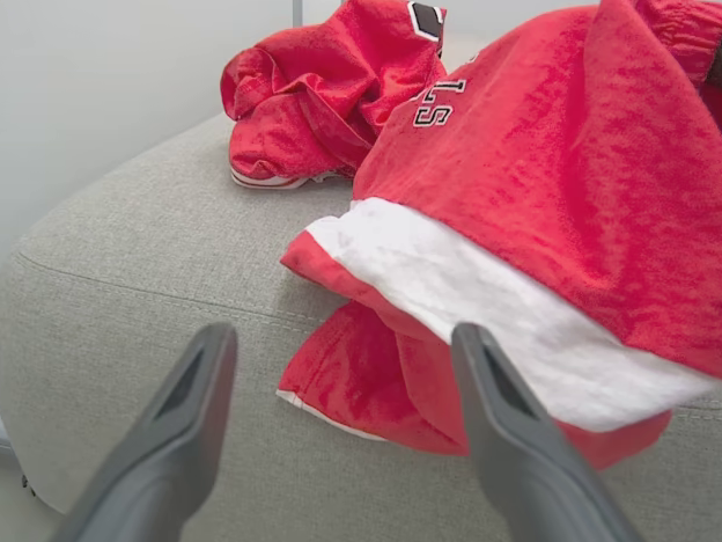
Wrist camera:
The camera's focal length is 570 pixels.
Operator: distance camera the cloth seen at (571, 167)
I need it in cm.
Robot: 18.5
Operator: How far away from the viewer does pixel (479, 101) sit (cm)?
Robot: 21.2
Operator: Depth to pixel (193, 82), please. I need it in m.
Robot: 1.021
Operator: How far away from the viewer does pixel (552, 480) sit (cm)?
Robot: 6.8
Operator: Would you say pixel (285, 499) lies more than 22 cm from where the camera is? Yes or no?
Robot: yes
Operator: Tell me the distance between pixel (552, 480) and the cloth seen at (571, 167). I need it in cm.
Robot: 13.8
